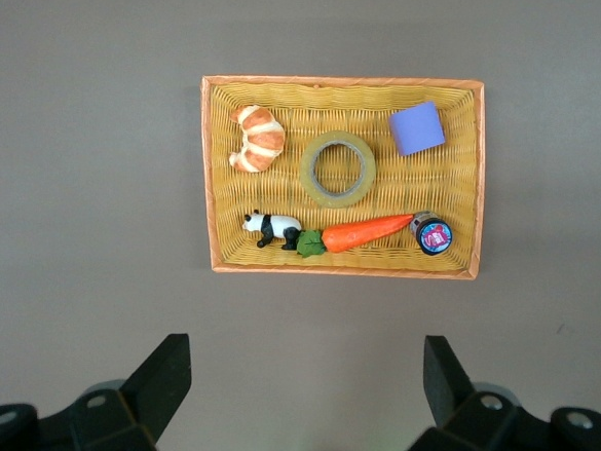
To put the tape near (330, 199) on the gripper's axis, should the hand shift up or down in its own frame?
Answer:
Up
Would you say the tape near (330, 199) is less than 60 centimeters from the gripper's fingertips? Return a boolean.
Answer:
True
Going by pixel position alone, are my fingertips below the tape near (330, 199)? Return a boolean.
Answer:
True
